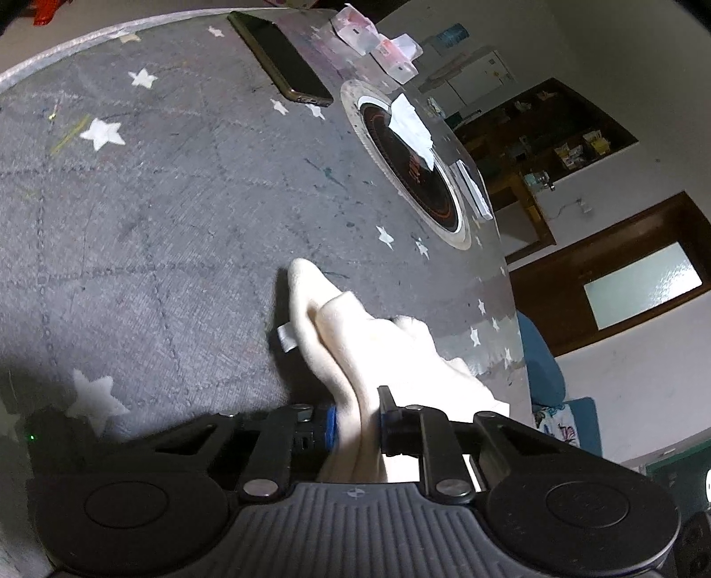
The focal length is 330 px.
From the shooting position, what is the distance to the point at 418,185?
434 millimetres

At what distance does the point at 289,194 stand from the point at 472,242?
1.281 ft

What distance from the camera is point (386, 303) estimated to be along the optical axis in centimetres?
24.8

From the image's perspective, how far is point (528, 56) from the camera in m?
3.123

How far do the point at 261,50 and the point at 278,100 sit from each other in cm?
7.8

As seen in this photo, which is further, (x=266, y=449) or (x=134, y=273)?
(x=134, y=273)

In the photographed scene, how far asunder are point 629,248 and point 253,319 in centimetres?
287.1

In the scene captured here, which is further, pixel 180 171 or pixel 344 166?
pixel 344 166

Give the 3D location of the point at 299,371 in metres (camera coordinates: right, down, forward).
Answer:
(-0.030, 0.030, 0.165)

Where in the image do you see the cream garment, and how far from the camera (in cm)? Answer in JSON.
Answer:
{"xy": [356, 338], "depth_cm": 15.2}

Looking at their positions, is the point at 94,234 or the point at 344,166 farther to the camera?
the point at 344,166

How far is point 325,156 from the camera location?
0.864 feet

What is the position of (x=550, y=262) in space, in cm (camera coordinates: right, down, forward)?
(150.2, -39.7, 224.2)

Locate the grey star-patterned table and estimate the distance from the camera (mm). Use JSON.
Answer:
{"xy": [156, 231], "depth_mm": 128}

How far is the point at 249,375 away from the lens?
0.468 feet

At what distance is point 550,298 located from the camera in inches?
91.93

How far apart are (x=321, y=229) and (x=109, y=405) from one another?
0.172 m

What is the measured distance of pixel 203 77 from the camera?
0.594 ft

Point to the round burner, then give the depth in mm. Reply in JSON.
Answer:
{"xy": [413, 164], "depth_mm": 460}

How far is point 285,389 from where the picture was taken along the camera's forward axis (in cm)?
15.5
